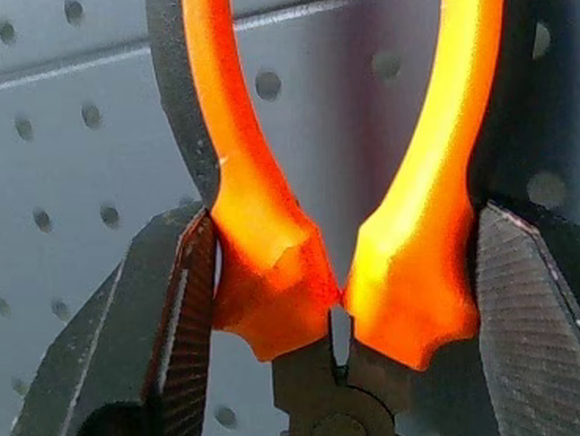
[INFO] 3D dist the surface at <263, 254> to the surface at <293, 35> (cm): 5.0
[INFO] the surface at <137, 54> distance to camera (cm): 13.8
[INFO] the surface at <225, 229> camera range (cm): 8.9
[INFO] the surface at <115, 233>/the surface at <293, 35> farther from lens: surface at <115, 233>
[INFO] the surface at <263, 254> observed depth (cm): 8.9
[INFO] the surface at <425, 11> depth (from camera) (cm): 10.3
